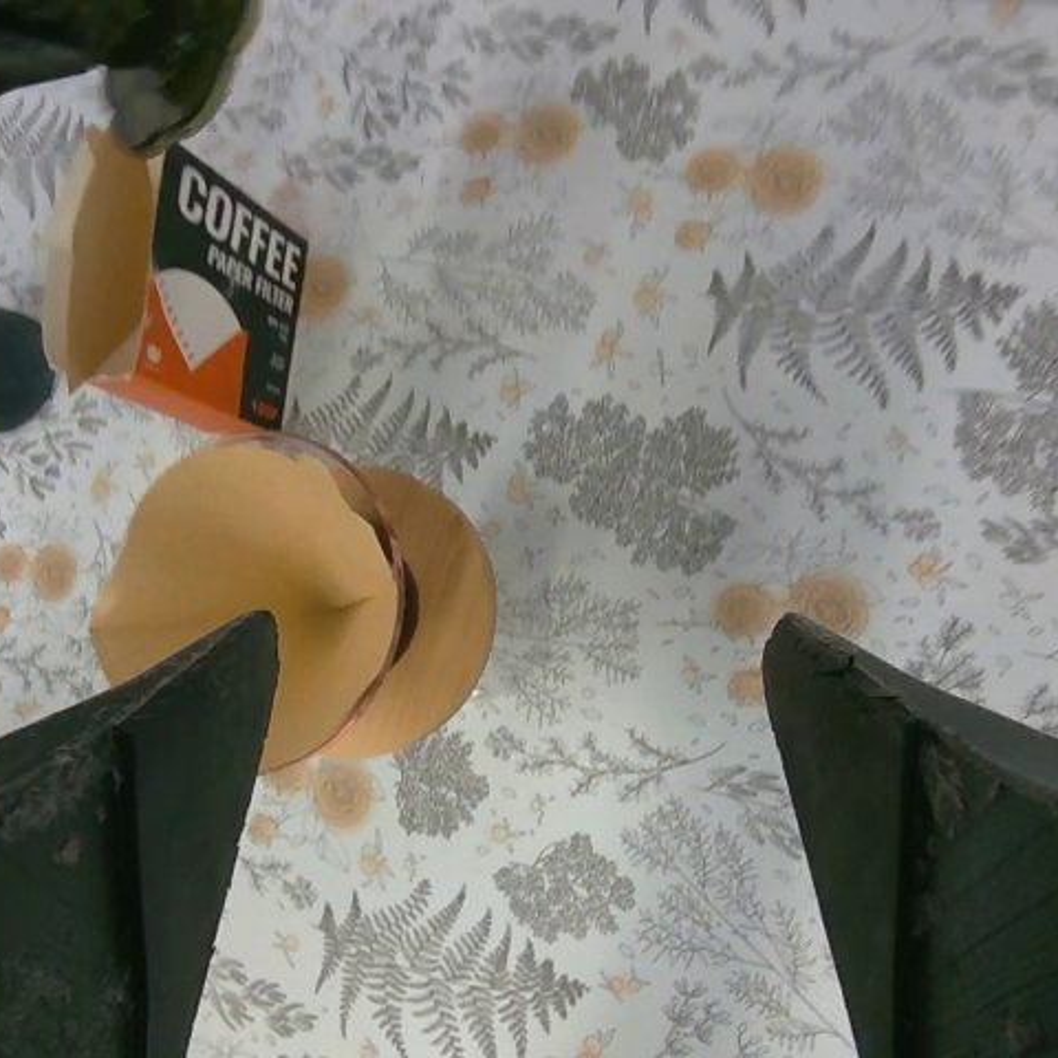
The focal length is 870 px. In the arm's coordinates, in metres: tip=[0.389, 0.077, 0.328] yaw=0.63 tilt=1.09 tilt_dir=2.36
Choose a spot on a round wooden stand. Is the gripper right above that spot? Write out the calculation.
Round wooden stand: at (424, 693)
Going straight down, the gripper lands at: (696, 671)
Error right in the picture: about -0.094 m
Error up in the picture: about -0.010 m
Picture right, in the arm's axes = (cos(yaw), sin(yaw)) = (cos(0.63), sin(0.63)) = (0.808, 0.589)
Picture up, in the arm's axes = (-sin(yaw), cos(yaw)) = (-0.589, 0.808)
Move = error right * picture right + error up * picture up = -0.094 * (0.808, 0.589) + (-0.010) * (-0.589, 0.808) = (-0.070, -0.063) m
Goal = tip + move = (0.389, 0.077) + (-0.070, -0.063) = (0.319, 0.014) m
Length of the move = sqrt((-0.070)^2 + (-0.063)^2) = 0.094 m
Lined up (within 0.02 m)? 0.094 >= 0.02, so no
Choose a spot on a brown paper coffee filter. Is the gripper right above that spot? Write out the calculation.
Brown paper coffee filter: at (247, 527)
Going straight down, the gripper lands at: (696, 671)
Error right in the picture: about -0.140 m
Error up in the picture: about 0.049 m
Picture right, in the arm's axes = (cos(yaw), sin(yaw)) = (cos(0.63), sin(0.63)) = (0.808, 0.589)
Picture up, in the arm's axes = (-sin(yaw), cos(yaw)) = (-0.589, 0.808)
Move = error right * picture right + error up * picture up = -0.140 * (0.808, 0.589) + 0.049 * (-0.589, 0.808) = (-0.142, -0.043) m
Goal = tip + move = (0.389, 0.077) + (-0.142, -0.043) = (0.247, 0.034) m
Length of the move = sqrt((-0.142)^2 + (-0.043)^2) = 0.148 m
Lined up (within 0.02 m)? 0.148 >= 0.02, so no
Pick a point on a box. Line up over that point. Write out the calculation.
Box: at (173, 276)
Going straight down, the gripper lands at: (696, 671)
Error right in the picture: about -0.250 m
Error up in the picture: about 0.204 m
Picture right, in the arm's axes = (cos(yaw), sin(yaw)) = (cos(0.63), sin(0.63)) = (0.808, 0.589)
Picture up, in the arm's axes = (-sin(yaw), cos(yaw)) = (-0.589, 0.808)
Move = error right * picture right + error up * picture up = -0.250 * (0.808, 0.589) + 0.204 * (-0.589, 0.808) = (-0.322, 0.018) m
Goal = tip + move = (0.389, 0.077) + (-0.322, 0.018) = (0.067, 0.095) m
Length of the move = sqrt((-0.322)^2 + 0.018^2) = 0.323 m
Lined up before moving (within 0.02 m)? 0.323 >= 0.02, so no
